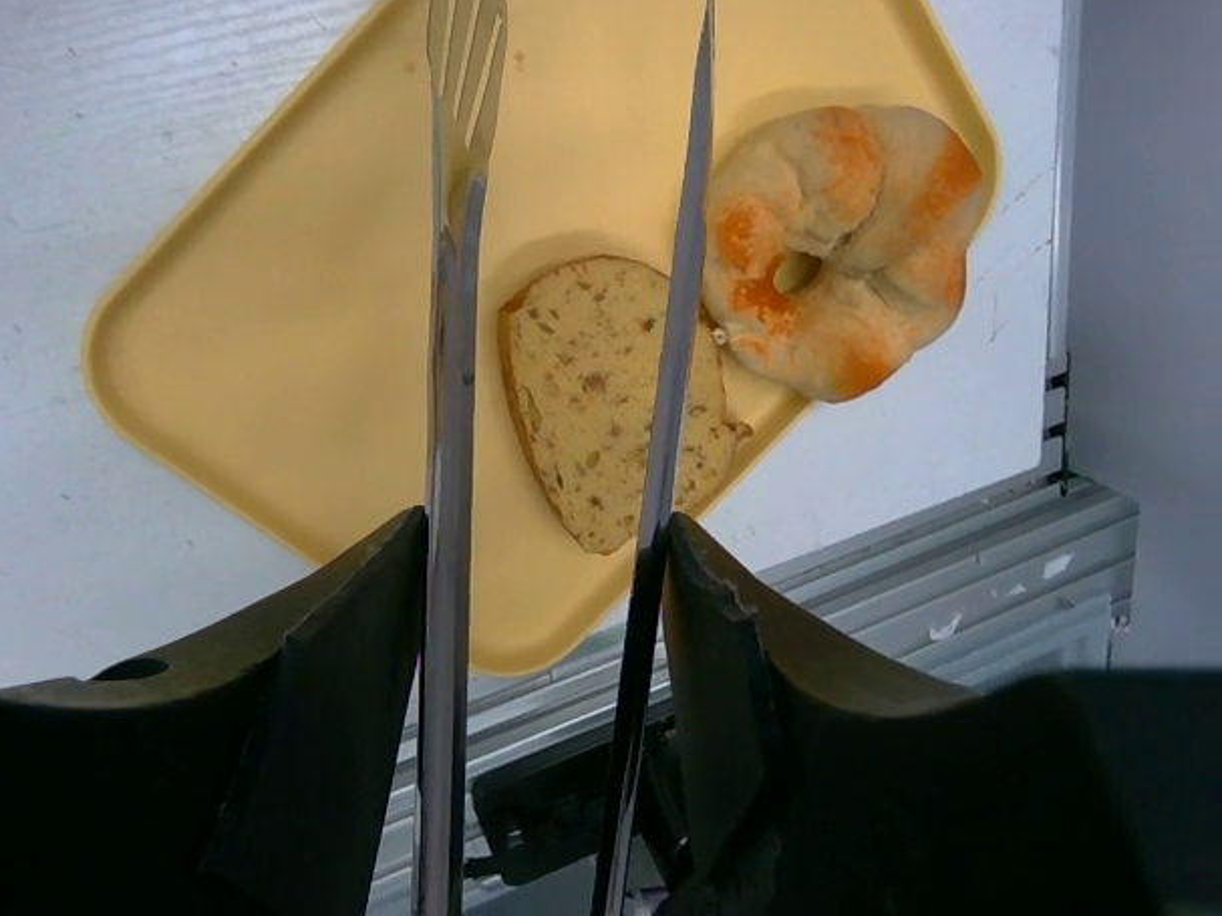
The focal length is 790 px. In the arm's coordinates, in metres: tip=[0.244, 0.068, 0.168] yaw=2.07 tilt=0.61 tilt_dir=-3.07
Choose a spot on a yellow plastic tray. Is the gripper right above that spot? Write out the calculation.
Yellow plastic tray: at (258, 351)
Where the gripper would land: (442, 352)
Error right in the picture ≈ -0.063 m
Error up in the picture ≈ 0.005 m
Picture right, in the arm's axes = (cos(yaw), sin(yaw)) = (cos(2.07), sin(2.07)) = (-0.479, 0.878)
Picture up, in the arm's axes = (-sin(yaw), cos(yaw)) = (-0.878, -0.479)
Move = error right × picture right + error up × picture up = -0.063 × (-0.479, 0.878) + 0.005 × (-0.878, -0.479) = (0.026, -0.058) m
Target = tip + move = (0.244, 0.068) + (0.026, -0.058) = (0.270, 0.010) m
Distance to move = √(0.026² + (-0.058)²) = 0.064 m
Lined up (within 0.02 m)? 0.064 ≥ 0.02, so no
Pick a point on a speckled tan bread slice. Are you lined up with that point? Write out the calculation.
Speckled tan bread slice: at (580, 337)
Where the gripper would land: (442, 352)
Error right in the picture ≈ 0.045 m
Error up in the picture ≈ 0.008 m
Picture right, in the arm's axes = (cos(yaw), sin(yaw)) = (cos(2.07), sin(2.07)) = (-0.479, 0.878)
Picture up, in the arm's axes = (-sin(yaw), cos(yaw)) = (-0.878, -0.479)
Move = error right × picture right + error up × picture up = 0.045 × (-0.479, 0.878) + 0.008 × (-0.878, -0.479) = (-0.029, 0.036) m
Target = tip + move = (0.244, 0.068) + (-0.029, 0.036) = (0.215, 0.104) m
Distance to move = √((-0.029)² + 0.036²) = 0.046 m
Lined up (within 0.02 m)? 0.046 ≥ 0.02, so no
